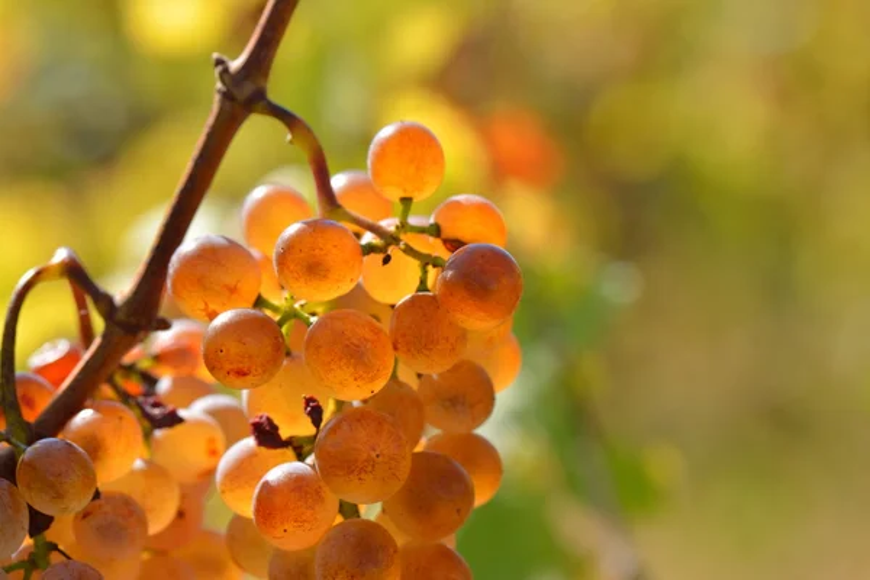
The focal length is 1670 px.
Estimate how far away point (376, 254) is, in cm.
26.4
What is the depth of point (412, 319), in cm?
25.1
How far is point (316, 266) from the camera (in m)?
0.25
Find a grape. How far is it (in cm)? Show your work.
Location: (363, 456)
Opposite edges: (332, 418), (393, 492)
Apparent size = sqrt((393 - 332)^2 + (492 - 418)^2) = 96 px
Actual size: about 1.4 cm
Depth = focal length * actual size / apparent size = 1670 * 1.4 / 96 = 24.4 cm
